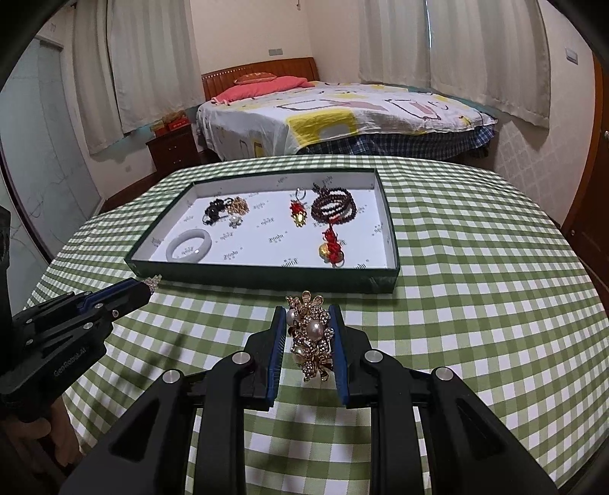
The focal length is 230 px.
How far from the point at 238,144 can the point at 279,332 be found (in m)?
1.050

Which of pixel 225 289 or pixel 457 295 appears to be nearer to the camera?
pixel 457 295

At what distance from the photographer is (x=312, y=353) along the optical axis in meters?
0.109

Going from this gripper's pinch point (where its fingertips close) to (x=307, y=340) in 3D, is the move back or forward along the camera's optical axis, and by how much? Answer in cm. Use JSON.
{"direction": "back", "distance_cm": 2.0}

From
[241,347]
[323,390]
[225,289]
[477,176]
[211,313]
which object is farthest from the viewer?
[477,176]

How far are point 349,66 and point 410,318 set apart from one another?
8.648 ft

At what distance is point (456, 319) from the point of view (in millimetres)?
178

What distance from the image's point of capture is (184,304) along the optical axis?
0.740ft

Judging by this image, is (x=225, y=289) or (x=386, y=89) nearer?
(x=225, y=289)

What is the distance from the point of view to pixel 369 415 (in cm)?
13.5

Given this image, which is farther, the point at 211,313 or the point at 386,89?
the point at 386,89

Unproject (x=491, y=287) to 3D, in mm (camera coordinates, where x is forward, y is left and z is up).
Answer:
(195, -200, -35)

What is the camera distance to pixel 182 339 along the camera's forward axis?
194mm

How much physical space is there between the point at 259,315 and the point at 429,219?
248 mm

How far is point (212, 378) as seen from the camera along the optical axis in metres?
0.062

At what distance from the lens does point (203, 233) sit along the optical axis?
0.988 ft

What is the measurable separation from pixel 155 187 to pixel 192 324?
0.535 meters

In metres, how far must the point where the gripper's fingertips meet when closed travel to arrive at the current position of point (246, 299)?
0.115

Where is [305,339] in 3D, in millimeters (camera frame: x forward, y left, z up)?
(110, 1, -41)

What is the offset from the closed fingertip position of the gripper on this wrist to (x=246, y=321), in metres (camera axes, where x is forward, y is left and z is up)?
(0.077, 0.058, -0.025)

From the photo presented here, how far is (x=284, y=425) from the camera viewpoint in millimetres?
135

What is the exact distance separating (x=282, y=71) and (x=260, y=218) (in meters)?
2.723

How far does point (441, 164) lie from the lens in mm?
461

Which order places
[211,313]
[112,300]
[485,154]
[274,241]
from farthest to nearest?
[485,154] → [274,241] → [211,313] → [112,300]

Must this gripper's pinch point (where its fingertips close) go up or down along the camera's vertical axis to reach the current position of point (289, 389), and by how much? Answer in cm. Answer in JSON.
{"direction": "down", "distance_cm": 6.5}

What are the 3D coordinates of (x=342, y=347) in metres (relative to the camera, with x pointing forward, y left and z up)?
(0.082, -0.013, -0.034)

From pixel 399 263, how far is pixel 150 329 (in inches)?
10.22
